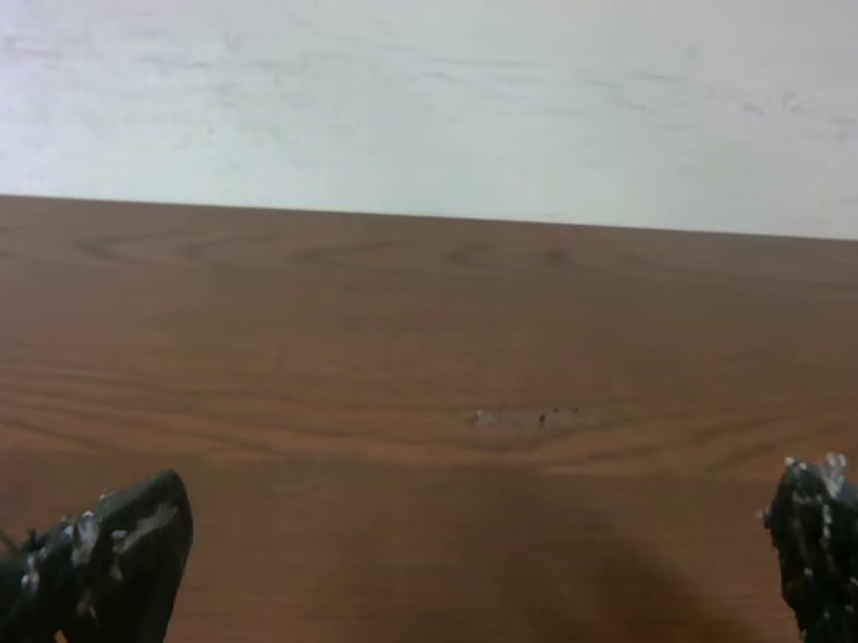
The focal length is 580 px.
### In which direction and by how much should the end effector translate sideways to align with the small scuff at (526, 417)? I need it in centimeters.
3.4 cm to the right

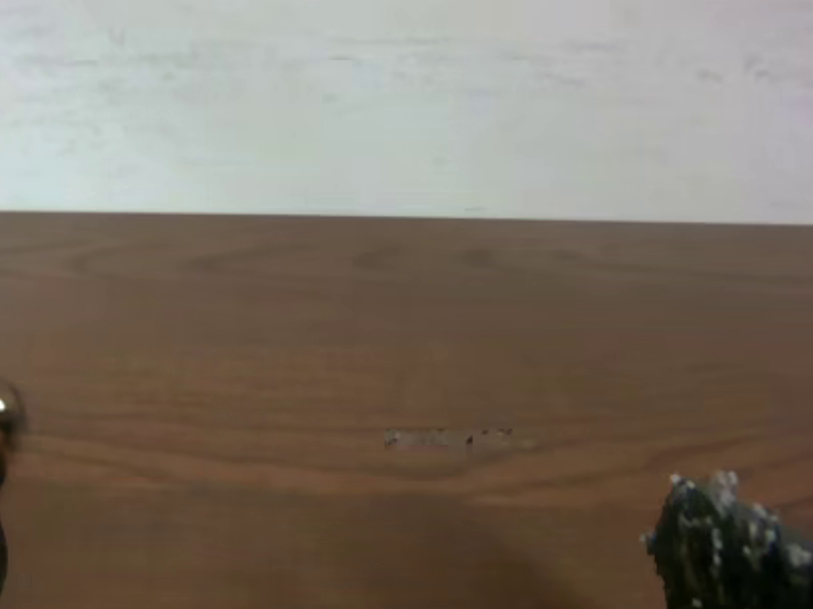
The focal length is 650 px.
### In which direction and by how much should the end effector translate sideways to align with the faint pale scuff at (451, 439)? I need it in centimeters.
7.2 cm to the right

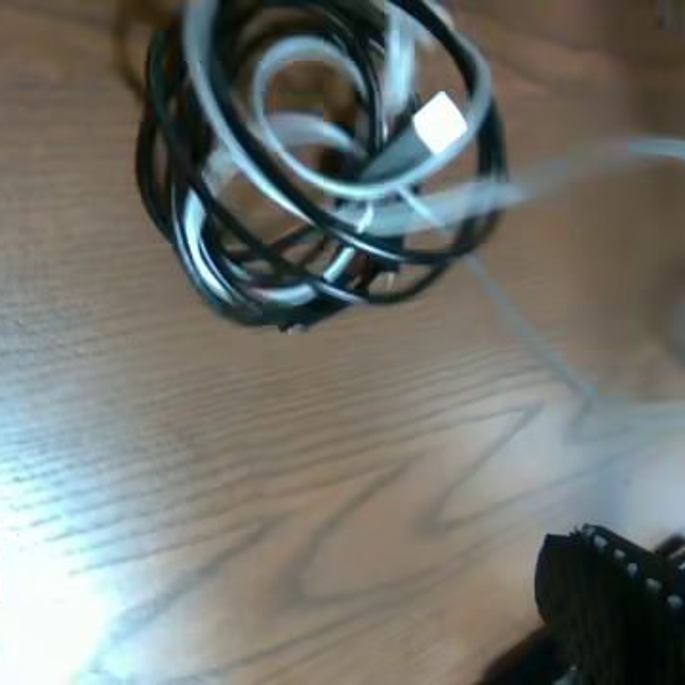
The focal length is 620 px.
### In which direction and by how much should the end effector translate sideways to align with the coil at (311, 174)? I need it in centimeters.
1.6 cm to the right

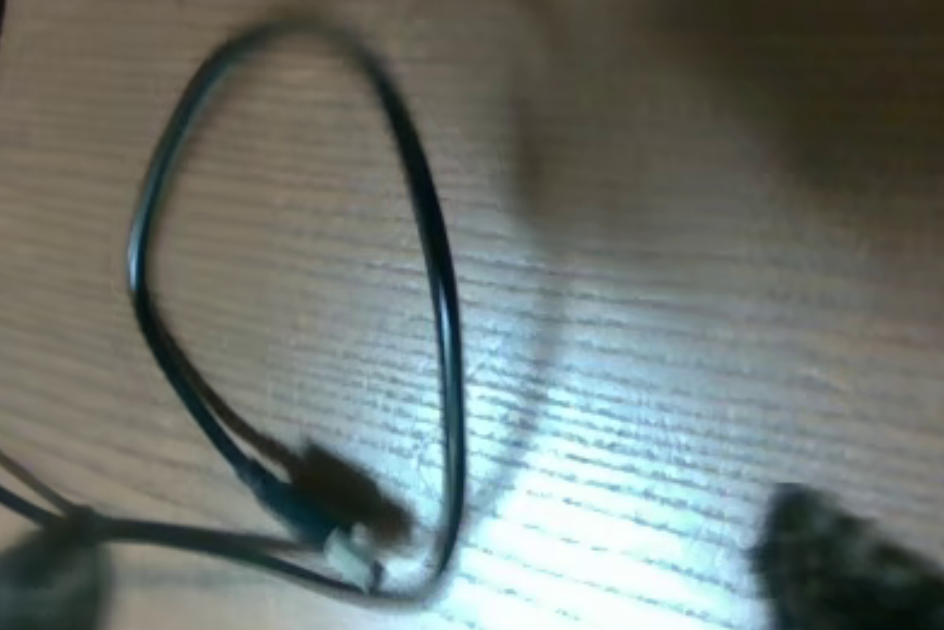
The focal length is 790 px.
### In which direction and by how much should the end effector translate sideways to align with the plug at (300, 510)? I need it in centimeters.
2.8 cm to the left

